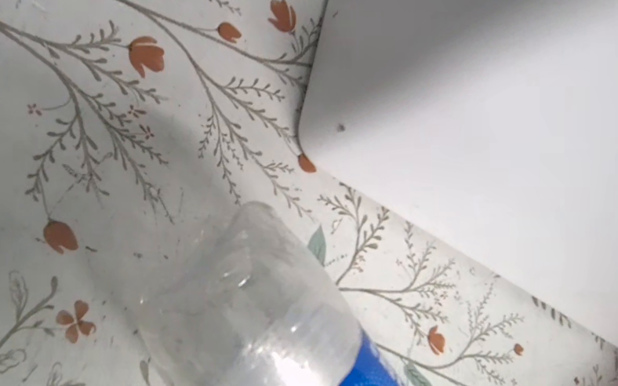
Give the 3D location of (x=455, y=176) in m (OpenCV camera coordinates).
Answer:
(0.050, -0.005, 0.212)

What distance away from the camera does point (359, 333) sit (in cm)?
15.5

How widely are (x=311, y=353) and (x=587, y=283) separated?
6.96 inches

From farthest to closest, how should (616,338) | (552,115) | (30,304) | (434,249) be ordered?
(616,338) > (434,249) > (552,115) > (30,304)

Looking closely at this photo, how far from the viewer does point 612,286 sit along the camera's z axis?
0.268m

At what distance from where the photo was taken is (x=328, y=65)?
231 mm

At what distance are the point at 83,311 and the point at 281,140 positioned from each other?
10.7cm

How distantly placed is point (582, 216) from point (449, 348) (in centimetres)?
8.0

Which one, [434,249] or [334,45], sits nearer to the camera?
[334,45]

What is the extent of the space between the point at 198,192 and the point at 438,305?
0.130 m

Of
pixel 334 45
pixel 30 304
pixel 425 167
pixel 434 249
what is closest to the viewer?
pixel 30 304

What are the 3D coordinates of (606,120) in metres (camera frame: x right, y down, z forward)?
(0.079, -0.019, 0.170)

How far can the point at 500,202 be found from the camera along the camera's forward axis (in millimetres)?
223

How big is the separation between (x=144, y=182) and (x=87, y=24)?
5.8 centimetres

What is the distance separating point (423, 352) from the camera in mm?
251

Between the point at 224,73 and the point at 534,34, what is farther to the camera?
the point at 224,73

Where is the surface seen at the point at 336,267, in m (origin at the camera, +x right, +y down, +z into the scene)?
(0.009, 0.030, 0.231)

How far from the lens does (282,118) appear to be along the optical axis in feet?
0.757

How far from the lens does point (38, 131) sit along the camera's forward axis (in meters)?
0.161

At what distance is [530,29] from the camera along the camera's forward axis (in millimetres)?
153

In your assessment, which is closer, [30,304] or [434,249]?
[30,304]

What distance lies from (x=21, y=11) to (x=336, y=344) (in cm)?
14.4

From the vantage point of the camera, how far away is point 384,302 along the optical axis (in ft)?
0.798
